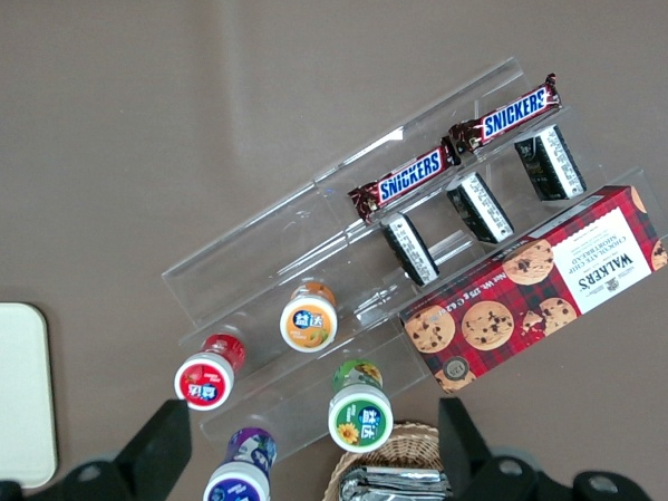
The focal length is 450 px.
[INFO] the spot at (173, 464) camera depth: 0.130 m
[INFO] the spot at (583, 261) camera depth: 0.404 m
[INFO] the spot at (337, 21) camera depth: 0.551 m
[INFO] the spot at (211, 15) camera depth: 0.553 m
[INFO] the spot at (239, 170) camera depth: 0.574 m
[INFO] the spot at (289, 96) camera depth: 0.564 m
